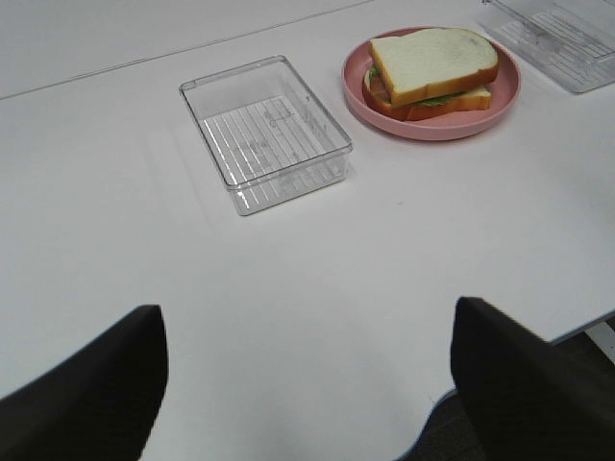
Tell me how far into the scene the surface at (484,280) sits, measured from the camera.
A) 0.412 m
B) 0.608 m
A)
Estimate how far the surface at (529,209) lies from the surface at (432,174) in the physical scene.
A) 0.099 m
B) 0.140 m
A)
Tell me if the surface at (17,347) is beyond 0.26 m from the camera.
A) Yes
B) No
A)
farther from camera: the surface at (537,177) or the surface at (36,397)?
A) the surface at (537,177)
B) the surface at (36,397)
A)
I'd like the distance from the camera to the surface at (529,209).
A) 0.462 m
B) 0.279 m
A)
The surface at (432,174) is how far from the camera?
A) 0.760 m
B) 0.331 m
C) 0.219 m
D) 0.502 m
D)
What depth would a depth sensor at the camera report for the surface at (599,180)?
A) 0.924 m
B) 0.484 m
B)
The surface at (599,180) from the surface at (484,280), distance?
A) 0.183 m
B) 0.042 m
C) 0.088 m
A)
